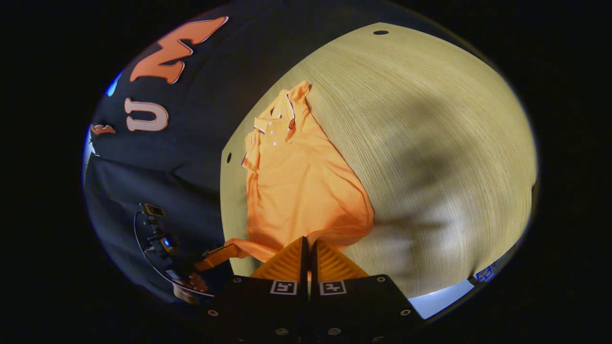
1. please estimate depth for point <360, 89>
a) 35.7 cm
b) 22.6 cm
b)
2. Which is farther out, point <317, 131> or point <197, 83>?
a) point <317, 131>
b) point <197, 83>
b)
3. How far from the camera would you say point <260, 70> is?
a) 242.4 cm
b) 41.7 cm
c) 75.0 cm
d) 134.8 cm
b)
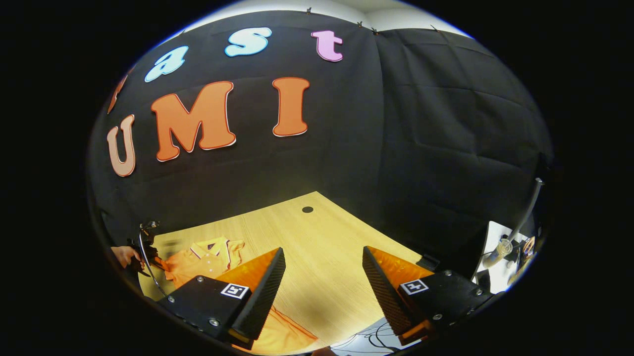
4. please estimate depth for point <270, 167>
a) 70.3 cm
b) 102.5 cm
a)
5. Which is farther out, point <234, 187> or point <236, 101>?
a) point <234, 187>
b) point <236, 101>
a)
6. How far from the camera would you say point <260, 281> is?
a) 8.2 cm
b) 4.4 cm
a)
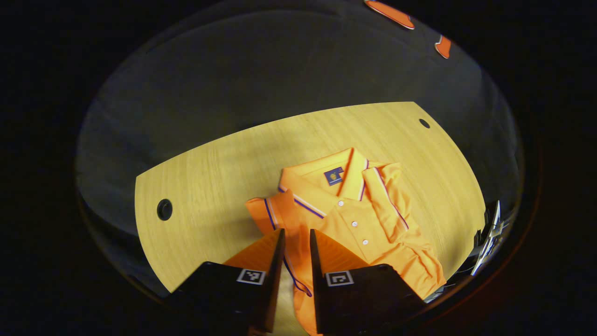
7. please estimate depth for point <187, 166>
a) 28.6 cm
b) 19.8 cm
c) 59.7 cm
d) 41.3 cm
a)
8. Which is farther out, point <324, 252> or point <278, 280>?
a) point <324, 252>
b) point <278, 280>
a)
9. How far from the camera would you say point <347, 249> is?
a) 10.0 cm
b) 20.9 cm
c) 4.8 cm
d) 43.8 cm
a)
